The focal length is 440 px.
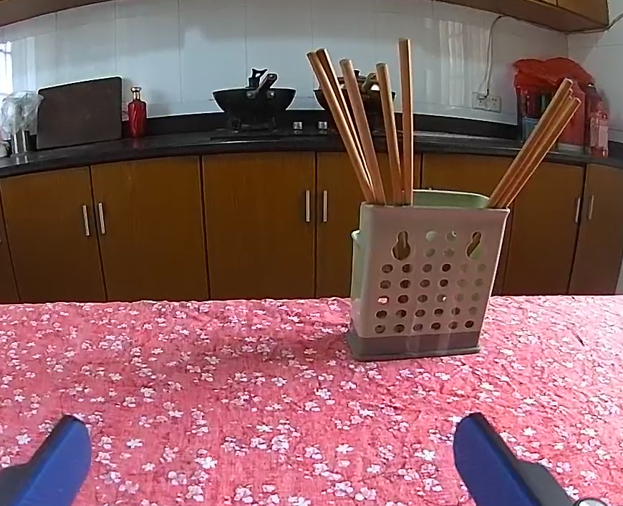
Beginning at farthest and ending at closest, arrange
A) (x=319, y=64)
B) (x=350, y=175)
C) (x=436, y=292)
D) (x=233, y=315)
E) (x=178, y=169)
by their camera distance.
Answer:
1. (x=350, y=175)
2. (x=178, y=169)
3. (x=233, y=315)
4. (x=436, y=292)
5. (x=319, y=64)

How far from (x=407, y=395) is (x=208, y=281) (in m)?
1.269

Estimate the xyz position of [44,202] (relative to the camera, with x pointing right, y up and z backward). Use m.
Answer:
(-0.930, 0.199, -1.339)

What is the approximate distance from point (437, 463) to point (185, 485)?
0.167m

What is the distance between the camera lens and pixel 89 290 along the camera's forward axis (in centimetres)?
146.0

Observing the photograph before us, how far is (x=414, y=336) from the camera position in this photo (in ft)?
1.294

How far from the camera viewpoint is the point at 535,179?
1.612 meters

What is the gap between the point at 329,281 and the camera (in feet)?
5.273

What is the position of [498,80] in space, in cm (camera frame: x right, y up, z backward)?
(99.2, 92.3, -205.1)

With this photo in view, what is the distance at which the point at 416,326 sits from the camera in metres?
0.392

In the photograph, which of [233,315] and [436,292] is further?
[233,315]

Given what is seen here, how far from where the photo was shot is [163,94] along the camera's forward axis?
6.016 ft

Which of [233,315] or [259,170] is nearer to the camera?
[233,315]

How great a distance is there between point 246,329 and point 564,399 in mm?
318

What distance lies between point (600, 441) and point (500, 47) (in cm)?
226.9

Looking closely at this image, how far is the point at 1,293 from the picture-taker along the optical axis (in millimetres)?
1400

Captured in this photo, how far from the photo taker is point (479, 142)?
171.8cm

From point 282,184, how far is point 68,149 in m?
0.922

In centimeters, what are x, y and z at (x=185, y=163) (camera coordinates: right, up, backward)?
(-40.9, 30.2, -139.5)

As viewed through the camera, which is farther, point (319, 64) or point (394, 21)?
point (394, 21)

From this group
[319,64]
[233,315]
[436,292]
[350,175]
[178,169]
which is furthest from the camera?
[350,175]

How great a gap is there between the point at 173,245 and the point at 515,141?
1745 millimetres

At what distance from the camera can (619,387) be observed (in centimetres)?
33.8
